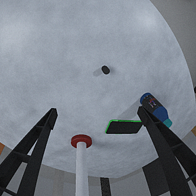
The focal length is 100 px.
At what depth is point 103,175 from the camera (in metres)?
0.78

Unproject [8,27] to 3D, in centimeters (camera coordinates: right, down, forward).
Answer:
(-24.5, -19.5, 15.5)

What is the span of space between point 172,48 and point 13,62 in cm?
51.0

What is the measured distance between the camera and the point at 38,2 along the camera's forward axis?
14.5 cm

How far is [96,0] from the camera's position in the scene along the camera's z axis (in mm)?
170

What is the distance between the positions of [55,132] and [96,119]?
181mm

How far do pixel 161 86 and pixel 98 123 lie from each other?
0.27m

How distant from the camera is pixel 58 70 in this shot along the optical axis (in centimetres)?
25.3

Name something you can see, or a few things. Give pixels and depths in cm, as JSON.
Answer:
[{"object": "bottle", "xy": [155, 108], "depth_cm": 26.6}, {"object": "cap", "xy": [105, 70], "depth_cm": 24.7}, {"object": "phone", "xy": [123, 126], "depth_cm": 39.3}]

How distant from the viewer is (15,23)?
0.16m

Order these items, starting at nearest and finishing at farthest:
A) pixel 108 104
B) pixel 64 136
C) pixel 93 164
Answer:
pixel 108 104 < pixel 64 136 < pixel 93 164

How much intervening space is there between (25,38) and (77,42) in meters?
0.15

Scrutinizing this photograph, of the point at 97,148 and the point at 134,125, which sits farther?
the point at 97,148

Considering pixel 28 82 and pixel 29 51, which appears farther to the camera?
pixel 28 82

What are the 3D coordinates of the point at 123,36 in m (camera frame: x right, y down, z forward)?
(0.070, -0.158, 0.229)

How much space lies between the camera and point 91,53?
243 millimetres

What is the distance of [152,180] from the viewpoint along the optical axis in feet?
3.23

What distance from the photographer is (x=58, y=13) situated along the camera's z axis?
17.5 centimetres
